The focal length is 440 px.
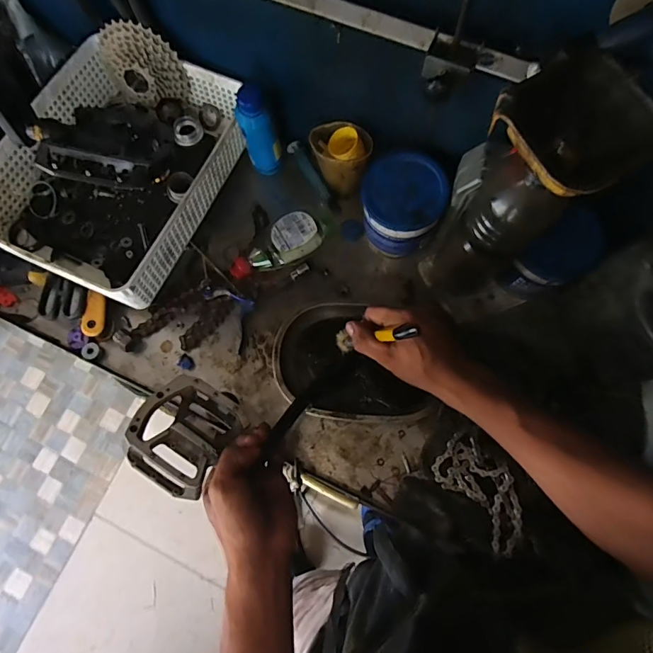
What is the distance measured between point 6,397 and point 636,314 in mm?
1728

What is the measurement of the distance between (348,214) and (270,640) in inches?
20.40

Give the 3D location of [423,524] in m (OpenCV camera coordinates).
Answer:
(0.111, 0.228, 0.506)

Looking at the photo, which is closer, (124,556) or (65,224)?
(65,224)

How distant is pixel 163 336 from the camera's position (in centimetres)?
62.3

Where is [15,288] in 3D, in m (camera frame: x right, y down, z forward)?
(-0.450, -0.055, 0.638)

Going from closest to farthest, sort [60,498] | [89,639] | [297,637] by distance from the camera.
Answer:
[297,637]
[89,639]
[60,498]

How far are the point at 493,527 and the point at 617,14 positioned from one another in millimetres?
496

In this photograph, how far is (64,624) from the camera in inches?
49.28

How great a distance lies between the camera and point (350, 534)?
50.24 inches

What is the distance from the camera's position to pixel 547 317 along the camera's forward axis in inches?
23.33

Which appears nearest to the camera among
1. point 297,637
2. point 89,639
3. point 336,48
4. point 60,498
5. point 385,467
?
point 336,48

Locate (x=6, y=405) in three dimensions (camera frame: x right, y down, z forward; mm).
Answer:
(-1047, 258, 1438)

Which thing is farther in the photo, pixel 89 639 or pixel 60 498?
pixel 60 498

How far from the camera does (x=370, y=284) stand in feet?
2.009

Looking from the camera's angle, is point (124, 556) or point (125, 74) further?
point (124, 556)

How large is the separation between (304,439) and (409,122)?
400mm

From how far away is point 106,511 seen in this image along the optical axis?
138.1 cm

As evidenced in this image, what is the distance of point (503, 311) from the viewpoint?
0.595m

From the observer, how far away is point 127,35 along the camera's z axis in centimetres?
56.0

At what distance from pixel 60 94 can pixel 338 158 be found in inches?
15.29

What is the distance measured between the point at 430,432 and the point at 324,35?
0.468 meters

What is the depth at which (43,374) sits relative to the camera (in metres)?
1.512
